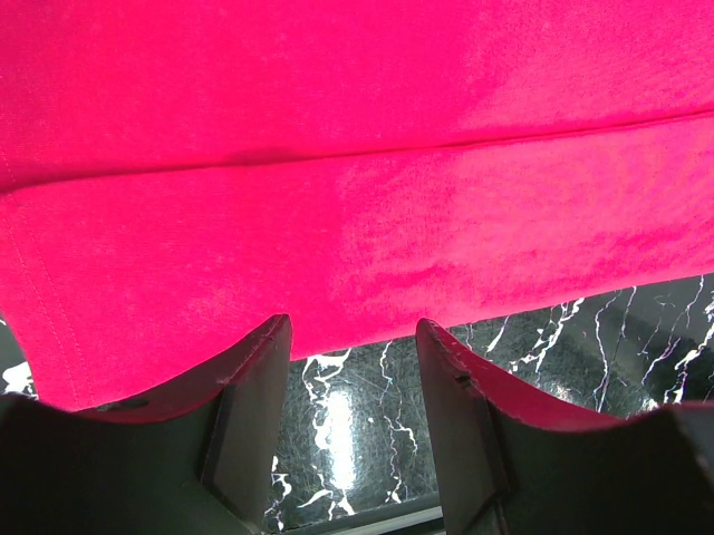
- What is the distance between the camera and the point at (98, 143)? In cm, please.
- ~17.1 centimeters
- What is the distance between the camera and the point at (88, 242)? In cm, please.
- ~18.3 centimeters
- What is the distance between the camera and the point at (375, 328)? In cm, please.
- ~23.7 centimeters
- What is the distance between the camera and the point at (630, 237)? In cm, please.
- ~26.0 centimeters
- What is the distance between the camera and the point at (195, 304)? In cm, please.
- ~20.5 centimeters
- What is the distance between the camera and the point at (582, 240)? In cm, please.
- ~25.3 centimeters
- how far between the point at (98, 143) and the point at (195, 304)
In cm, please.
- ~8.0 centimeters
